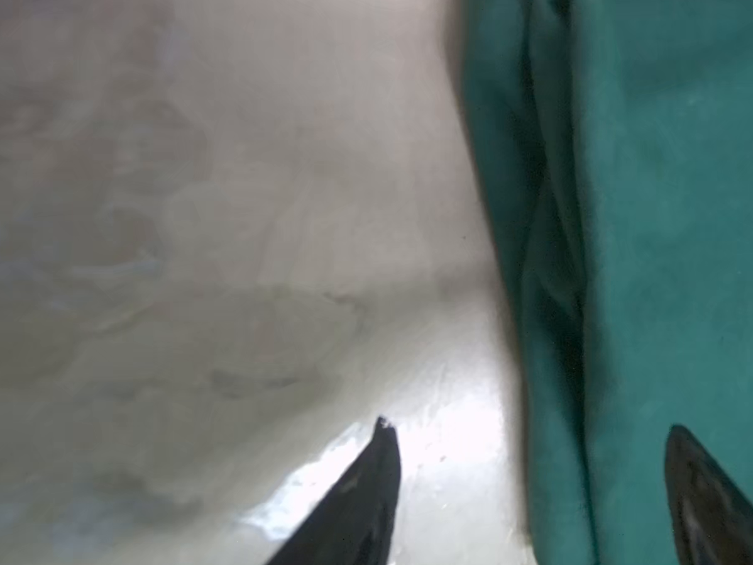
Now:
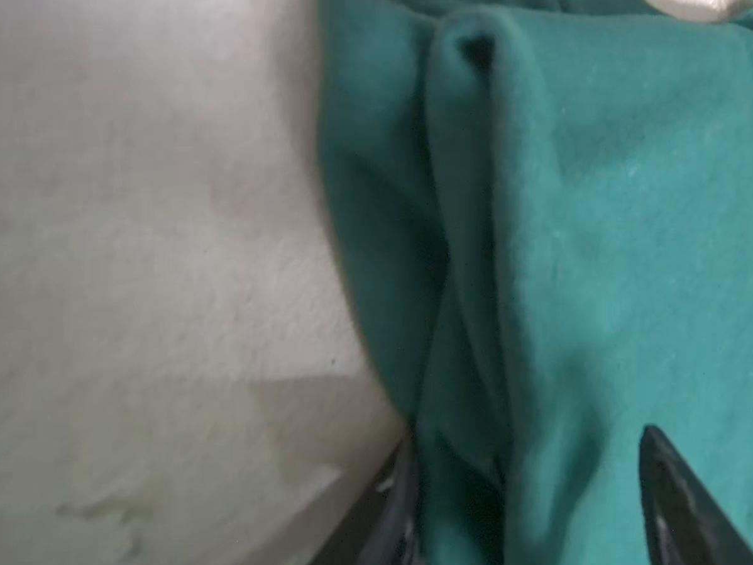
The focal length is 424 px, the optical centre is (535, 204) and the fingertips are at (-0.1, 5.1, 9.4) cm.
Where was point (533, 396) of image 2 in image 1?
[598, 253]
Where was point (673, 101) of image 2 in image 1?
[734, 45]
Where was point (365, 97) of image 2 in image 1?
[492, 43]
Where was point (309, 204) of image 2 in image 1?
[455, 124]
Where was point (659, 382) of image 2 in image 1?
[723, 290]
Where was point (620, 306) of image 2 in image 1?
[683, 215]
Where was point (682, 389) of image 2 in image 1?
[748, 303]
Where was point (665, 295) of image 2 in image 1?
[729, 215]
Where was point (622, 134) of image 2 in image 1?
[682, 70]
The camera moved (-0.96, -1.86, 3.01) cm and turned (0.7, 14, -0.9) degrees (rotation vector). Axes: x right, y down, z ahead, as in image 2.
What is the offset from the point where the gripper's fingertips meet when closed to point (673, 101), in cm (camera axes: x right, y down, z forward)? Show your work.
Match in image 1: (734, 45)
Lens distortion: small
Without the rotation = (734, 45) rotated by (-0.7, -14, 0.9) degrees = (620, 65)
Disparity in x = 620 - 673 = -53 px
Pixels from centre = 620 - 535 = 85 px
Depth = (focal length × move right - pixels from centre × move ahead) / disparity = (424 × (-0.96) - 85 × 3.01) / (-53) = (-407.04 - 255.85) / (-53) = -662.89 / (-53) = 12.5 cm
Right of the camera ≈ 4.1 cm
Down from the camera ≈ -2.8 cm
From the fingertips = (right, down, depth) - fingertips = (4.1, -2.8, 12.5) - (-0.1, 5.1, 9.4) = (4.2, -7.9, 3.1) cm
Is that point where the fingertips would close? no
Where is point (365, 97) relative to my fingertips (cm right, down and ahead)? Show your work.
Match in image 1: (492, 43)
Lens distortion: small, but non-square pixels can throw off triangulation
Depth by eye ≈ 7.5 cm
Right of the camera = (x - centre x) × depth / focal length = (365 - 535) × 7.5 / 424 = -3.0 cm
Down from the camera = (y - centre y) × depth / focal length = (97 - 204) × 7.5 / 424 = -1.9 cm
From the fingertips = (right, down, depth) - fingertips = (-3.0, -1.9, 7.5) - (-0.1, 5.1, 9.4) = (-2.9, -7.0, -1.9) cm
Is that point where the fingertips would close? no
